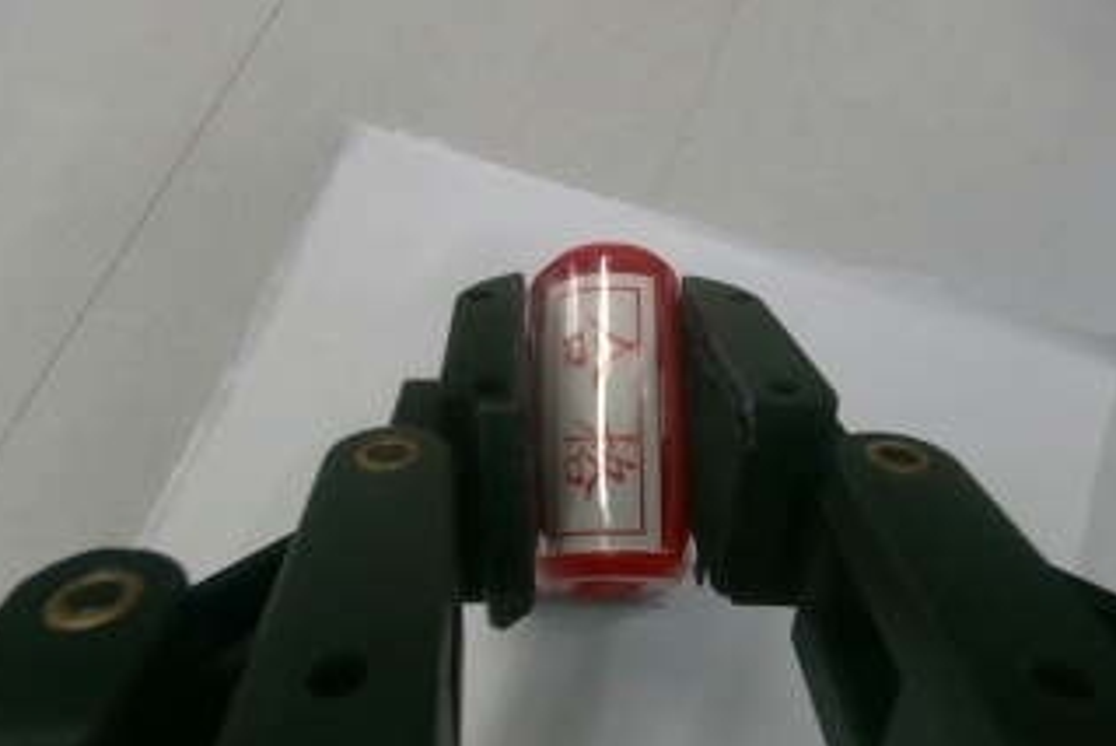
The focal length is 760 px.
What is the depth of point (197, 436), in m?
0.135
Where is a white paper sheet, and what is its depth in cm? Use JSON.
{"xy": [638, 733], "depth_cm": 12.3}
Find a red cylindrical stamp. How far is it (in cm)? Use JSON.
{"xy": [603, 302], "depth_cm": 10.1}
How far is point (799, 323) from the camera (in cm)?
14.2
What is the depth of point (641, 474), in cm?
9.6
